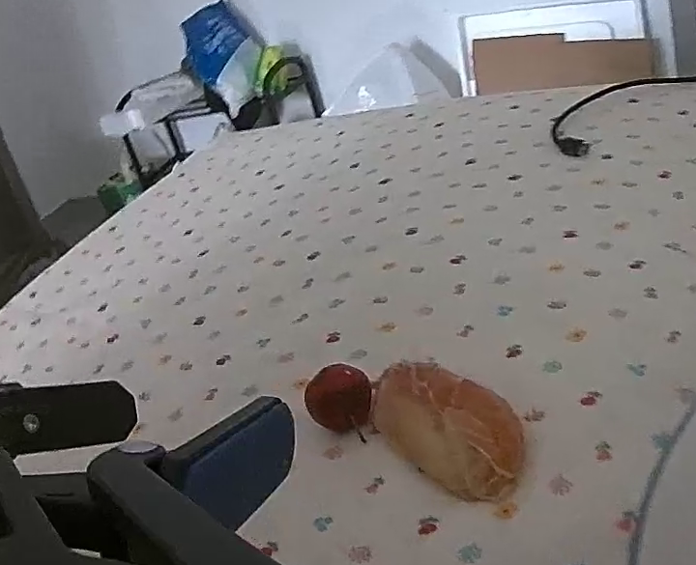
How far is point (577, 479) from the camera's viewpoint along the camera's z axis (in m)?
0.224

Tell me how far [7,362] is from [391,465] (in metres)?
0.289

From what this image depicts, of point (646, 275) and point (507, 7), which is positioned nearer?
point (646, 275)

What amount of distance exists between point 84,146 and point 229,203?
7.847ft

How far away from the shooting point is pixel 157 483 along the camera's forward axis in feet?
0.285

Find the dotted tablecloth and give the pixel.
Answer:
(496, 213)

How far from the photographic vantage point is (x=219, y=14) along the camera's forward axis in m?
1.971

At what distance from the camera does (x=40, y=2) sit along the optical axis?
2365 millimetres

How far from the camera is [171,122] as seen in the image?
2.342 metres

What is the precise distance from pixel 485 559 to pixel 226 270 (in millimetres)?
270

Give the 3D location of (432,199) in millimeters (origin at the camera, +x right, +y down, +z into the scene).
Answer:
(51, -50, 433)

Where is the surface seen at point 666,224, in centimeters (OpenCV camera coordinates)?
(15.5, -2.8, 32.8)

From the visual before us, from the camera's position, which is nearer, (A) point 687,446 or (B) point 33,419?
(A) point 687,446

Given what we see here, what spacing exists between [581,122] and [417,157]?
116mm

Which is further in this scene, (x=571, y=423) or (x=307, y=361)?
(x=307, y=361)

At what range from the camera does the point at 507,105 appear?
525 millimetres

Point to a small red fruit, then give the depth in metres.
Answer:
(338, 397), 0.274 metres

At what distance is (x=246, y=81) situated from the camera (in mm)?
1955

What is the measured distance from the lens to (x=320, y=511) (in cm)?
25.1
